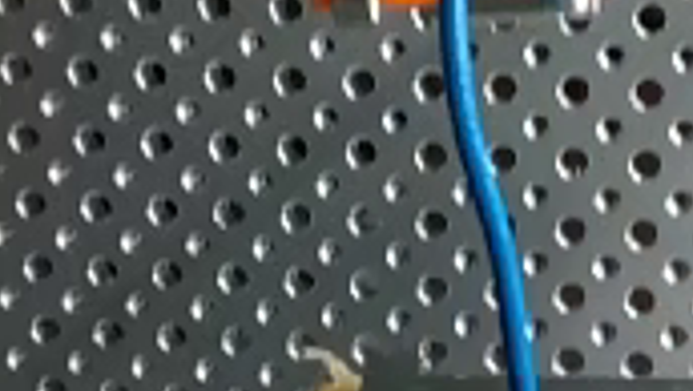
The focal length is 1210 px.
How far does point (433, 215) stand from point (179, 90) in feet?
0.255

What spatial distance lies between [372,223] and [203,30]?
0.070 meters

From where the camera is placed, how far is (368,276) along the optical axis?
35.0 cm

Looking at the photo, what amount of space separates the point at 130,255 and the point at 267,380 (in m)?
0.054

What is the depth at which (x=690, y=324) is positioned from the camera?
32.3cm

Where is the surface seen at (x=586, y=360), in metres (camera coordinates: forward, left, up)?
(0.334, -0.067, -0.046)

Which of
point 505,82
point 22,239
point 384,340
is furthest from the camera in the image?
point 22,239

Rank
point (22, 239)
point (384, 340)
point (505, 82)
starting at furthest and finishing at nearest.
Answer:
point (22, 239) → point (384, 340) → point (505, 82)

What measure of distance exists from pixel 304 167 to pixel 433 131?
39mm

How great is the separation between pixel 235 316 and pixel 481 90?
100 millimetres

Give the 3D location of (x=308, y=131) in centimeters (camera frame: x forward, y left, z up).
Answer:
(34.2, 1.0, 1.8)

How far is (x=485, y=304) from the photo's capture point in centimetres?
33.9

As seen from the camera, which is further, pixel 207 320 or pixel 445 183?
pixel 207 320

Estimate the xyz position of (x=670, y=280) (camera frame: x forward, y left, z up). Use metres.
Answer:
(0.323, -0.088, -0.023)

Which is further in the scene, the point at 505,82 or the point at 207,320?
the point at 207,320

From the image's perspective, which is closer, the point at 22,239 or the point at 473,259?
the point at 473,259

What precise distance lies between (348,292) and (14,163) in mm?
103

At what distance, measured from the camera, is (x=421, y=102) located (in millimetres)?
331

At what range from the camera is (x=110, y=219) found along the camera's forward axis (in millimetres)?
365

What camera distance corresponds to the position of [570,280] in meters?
0.330

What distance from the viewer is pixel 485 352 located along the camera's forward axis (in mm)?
343

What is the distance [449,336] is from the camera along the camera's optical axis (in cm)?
34.5

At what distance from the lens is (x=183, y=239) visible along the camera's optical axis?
0.361 metres
